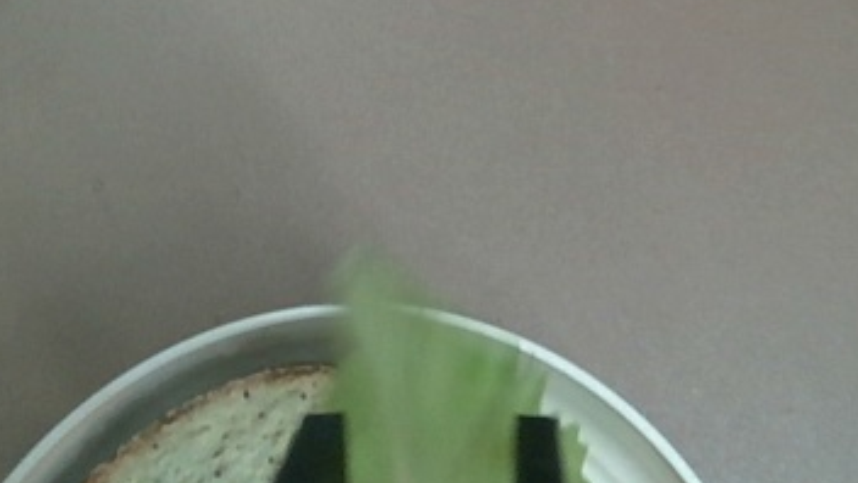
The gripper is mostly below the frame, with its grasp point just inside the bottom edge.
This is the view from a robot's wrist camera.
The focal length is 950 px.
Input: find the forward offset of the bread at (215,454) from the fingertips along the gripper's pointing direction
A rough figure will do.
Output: about 6 centimeters
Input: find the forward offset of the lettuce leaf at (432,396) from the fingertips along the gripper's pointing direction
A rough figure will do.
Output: about 4 centimeters
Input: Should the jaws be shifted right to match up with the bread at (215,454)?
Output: no
